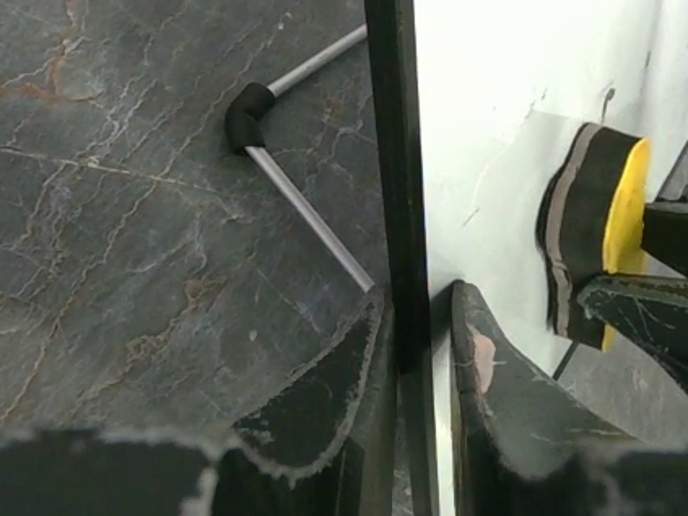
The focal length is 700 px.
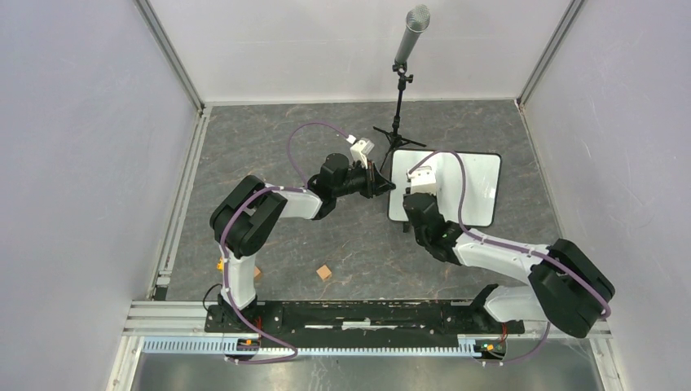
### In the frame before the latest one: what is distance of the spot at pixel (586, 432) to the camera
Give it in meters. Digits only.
0.074

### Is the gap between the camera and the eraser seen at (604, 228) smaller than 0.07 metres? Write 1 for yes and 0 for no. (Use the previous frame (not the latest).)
0

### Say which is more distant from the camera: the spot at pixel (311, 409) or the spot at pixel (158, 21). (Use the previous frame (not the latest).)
spot at pixel (158, 21)

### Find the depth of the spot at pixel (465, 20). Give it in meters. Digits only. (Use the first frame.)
0.113

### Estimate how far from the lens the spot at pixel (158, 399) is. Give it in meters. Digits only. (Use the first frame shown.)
0.203

